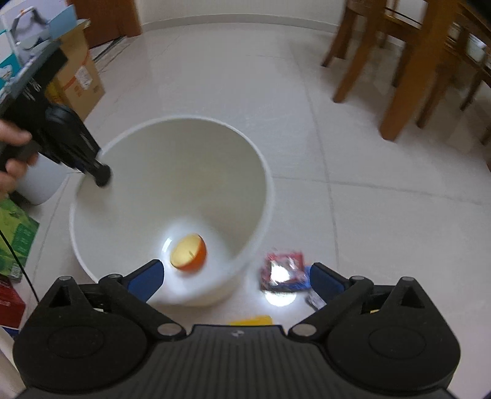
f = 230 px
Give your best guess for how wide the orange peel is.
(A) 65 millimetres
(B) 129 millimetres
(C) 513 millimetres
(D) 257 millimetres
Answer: (A) 65 millimetres
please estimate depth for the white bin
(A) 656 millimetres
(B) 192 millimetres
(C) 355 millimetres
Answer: (C) 355 millimetres
